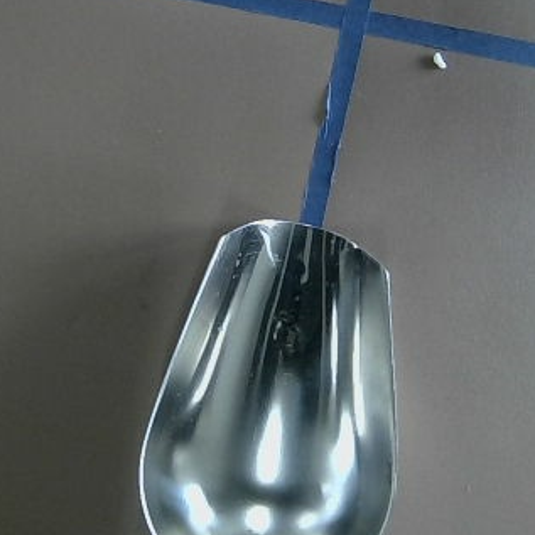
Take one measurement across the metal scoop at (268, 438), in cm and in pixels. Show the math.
Real span ≈ 10.0 cm
Opposite edges: (145, 438), (394, 438)
Apparent span = 394 - 145 = 249 px
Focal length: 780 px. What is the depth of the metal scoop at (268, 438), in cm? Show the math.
Depth = focal length × real span / apparent span = 780 × 10.0 / 249 = 31.3 cm
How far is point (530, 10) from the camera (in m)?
0.327
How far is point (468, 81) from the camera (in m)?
0.329
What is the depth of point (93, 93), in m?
0.334
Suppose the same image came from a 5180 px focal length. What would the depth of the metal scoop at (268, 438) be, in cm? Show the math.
Depth = focal length × real span / apparent span = 5180 × 10.0 / 249 = 208.0 cm
